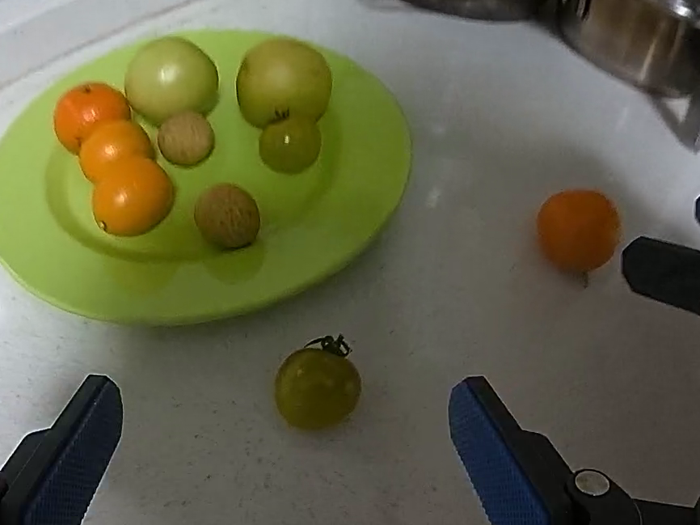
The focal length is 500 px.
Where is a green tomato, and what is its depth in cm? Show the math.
Pixel: (320, 385)
Edges: (275, 400), (356, 371)
Span in the image = sqrt((356 - 275)^2 + (400 - 371)^2) = 86 px
Real span: about 2.8 cm
Depth = focal length * real span / span in the image = 500 * 2.8 / 86 = 16.3 cm
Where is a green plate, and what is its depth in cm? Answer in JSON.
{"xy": [324, 213], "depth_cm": 21.5}
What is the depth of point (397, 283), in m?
0.206
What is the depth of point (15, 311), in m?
0.199
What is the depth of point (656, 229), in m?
0.225
